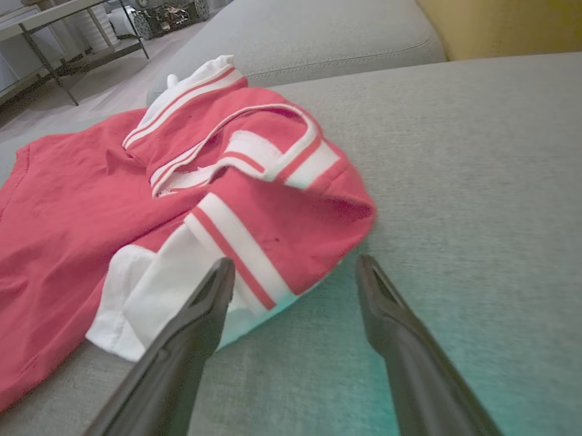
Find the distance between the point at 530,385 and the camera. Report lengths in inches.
3.9 inches
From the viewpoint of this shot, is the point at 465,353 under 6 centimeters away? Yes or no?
no
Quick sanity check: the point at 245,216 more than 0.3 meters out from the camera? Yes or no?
no
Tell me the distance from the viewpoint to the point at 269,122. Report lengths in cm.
14.6 centimeters
